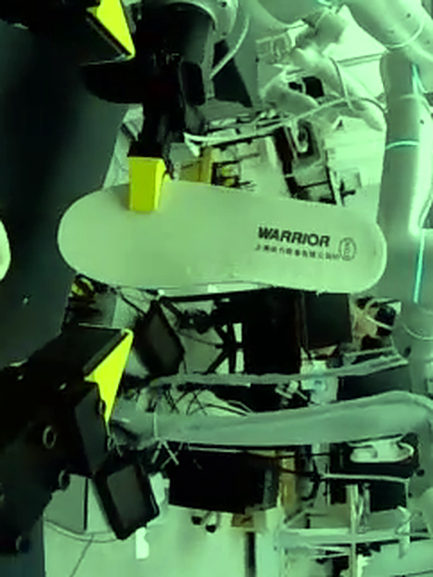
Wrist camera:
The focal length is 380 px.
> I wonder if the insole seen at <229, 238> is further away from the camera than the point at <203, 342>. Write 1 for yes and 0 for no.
0
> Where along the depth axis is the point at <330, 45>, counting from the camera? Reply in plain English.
114.8 centimeters from the camera.
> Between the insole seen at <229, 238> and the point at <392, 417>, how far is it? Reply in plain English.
The distance is about 76.3 centimeters.
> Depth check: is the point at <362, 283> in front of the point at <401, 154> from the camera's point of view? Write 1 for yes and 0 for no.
1
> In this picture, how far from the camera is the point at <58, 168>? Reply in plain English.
Maybe 39.3 centimeters.
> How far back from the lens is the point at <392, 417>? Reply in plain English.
Around 80.8 centimeters.
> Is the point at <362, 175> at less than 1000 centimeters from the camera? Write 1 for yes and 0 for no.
1
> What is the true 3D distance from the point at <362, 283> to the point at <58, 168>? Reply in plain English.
It's about 34.4 centimeters.
